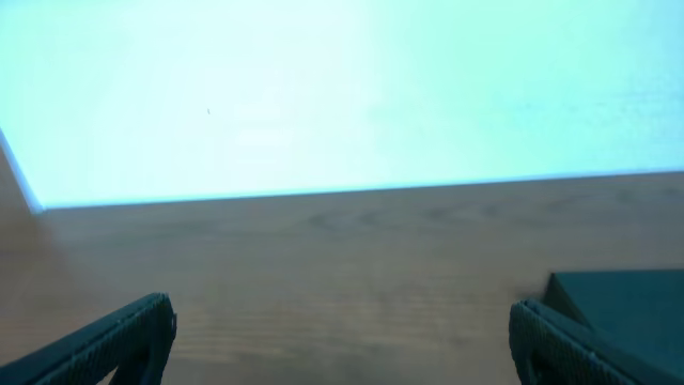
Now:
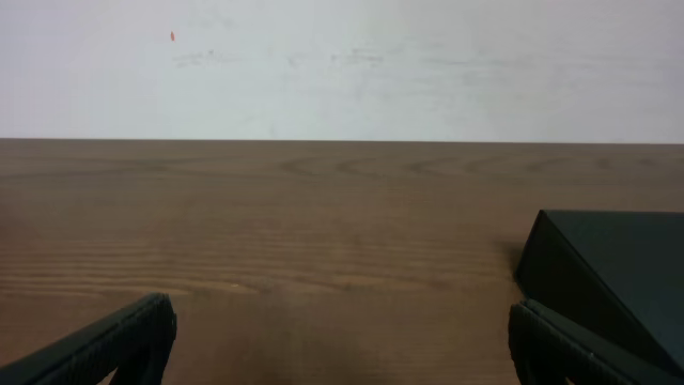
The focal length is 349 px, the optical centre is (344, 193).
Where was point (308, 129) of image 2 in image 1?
[331, 183]
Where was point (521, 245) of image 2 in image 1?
[538, 296]
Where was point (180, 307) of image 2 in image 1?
[227, 373]
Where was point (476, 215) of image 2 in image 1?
[494, 265]
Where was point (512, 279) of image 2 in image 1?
hidden
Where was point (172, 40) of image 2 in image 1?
[207, 115]
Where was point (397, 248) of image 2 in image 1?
[419, 305]
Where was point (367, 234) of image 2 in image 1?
[390, 291]
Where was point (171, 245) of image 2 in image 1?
[216, 310]
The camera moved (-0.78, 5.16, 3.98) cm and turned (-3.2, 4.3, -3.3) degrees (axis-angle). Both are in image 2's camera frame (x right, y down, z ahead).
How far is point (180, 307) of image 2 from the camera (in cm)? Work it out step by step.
Match in image 1: (227, 373)
Lens distortion: small
With the camera's turn undone = (227, 373) rotated by (3.2, -4.3, 3.3) degrees = (191, 346)
Disparity in y = 346 - 307 = 39 px
Pixels from centre = 346 - 193 = 153 px
Depth = (focal length * move down - pixels from centre * move ahead) / disparity = (349 * 5.16 - 153 * 3.98) / 39 = (1800.84 - 608.94) / 39 = 1191.9 / 39 = 30.6 cm
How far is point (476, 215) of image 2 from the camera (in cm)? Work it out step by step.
Match in image 1: (494, 265)
Lens distortion: small
With the camera's turn undone = (494, 265) rotated by (3.2, -4.3, 3.3) degrees = (459, 251)
Disparity in y = 251 - 215 = 36 px
Pixels from centre = 251 - 193 = 58 px
Depth = (focal length * move down - pixels from centre * move ahead) / disparity = (349 * 5.16 - 58 * 3.98) / 36 = (1800.84 - 230.84) / 36 = 1570 / 36 = 43.6 cm
